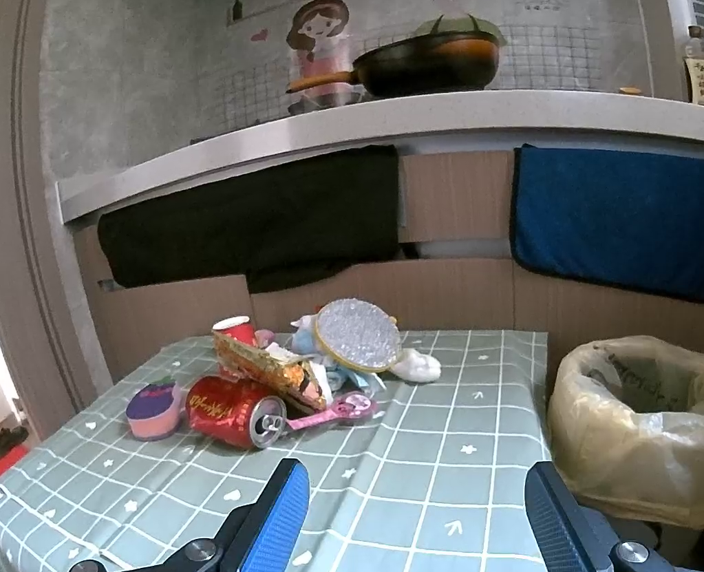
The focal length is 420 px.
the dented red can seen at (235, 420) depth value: 37.4 centimeters
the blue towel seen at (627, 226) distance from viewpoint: 49.7 centimeters
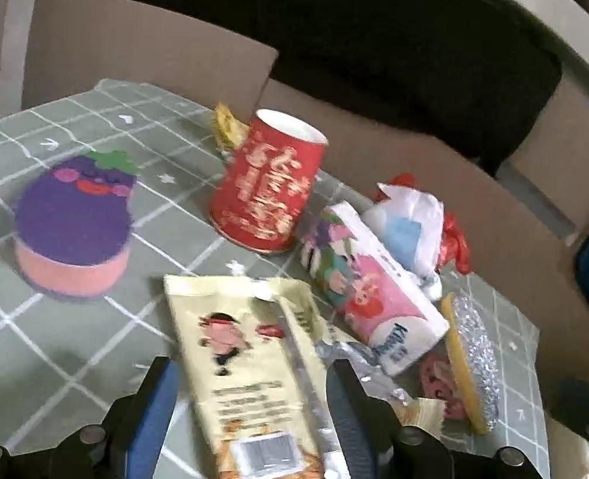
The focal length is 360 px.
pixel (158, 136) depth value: 31.9 centimeters
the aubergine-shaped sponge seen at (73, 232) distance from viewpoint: 15.1 centimeters
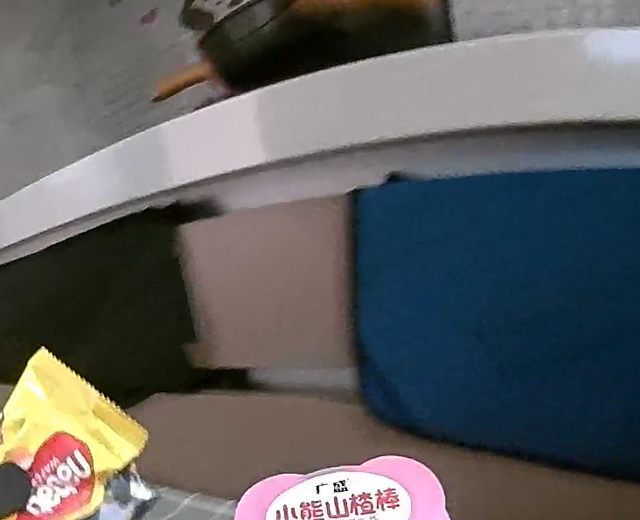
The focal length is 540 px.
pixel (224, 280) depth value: 43.4 centimeters
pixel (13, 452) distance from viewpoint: 17.6 centimeters
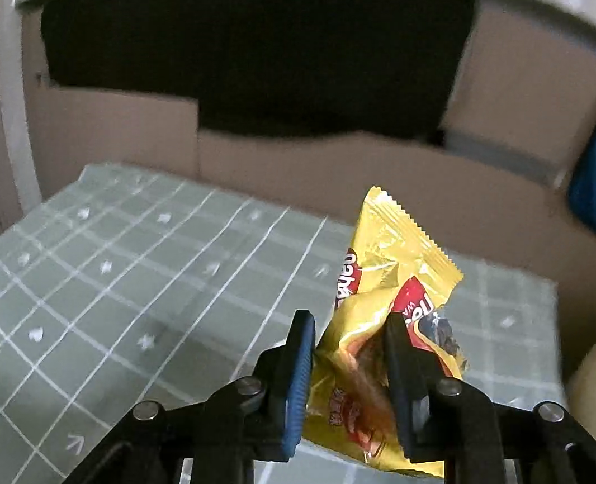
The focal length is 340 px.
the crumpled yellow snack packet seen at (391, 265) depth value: 13.1 centimeters
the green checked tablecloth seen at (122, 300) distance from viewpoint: 26.5 centimeters
